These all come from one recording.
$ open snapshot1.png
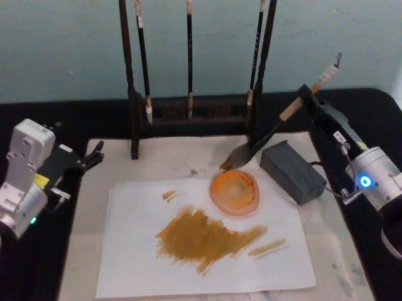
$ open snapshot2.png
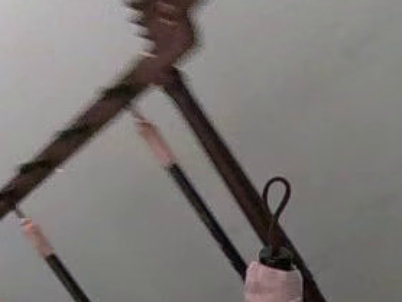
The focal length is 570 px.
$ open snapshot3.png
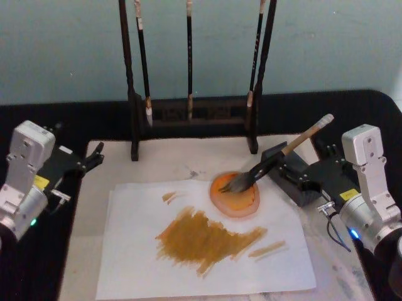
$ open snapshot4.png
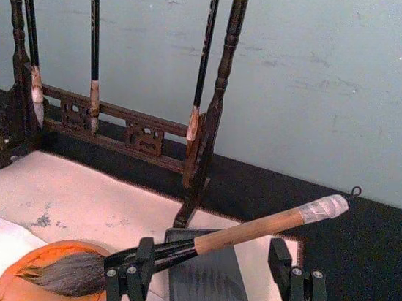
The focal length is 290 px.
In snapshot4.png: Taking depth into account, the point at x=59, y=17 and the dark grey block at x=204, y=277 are 494 mm apart.
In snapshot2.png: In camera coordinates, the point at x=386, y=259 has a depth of 438 mm.
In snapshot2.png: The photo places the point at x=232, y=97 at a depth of 460 mm.
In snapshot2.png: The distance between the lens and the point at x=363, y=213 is 436 mm.
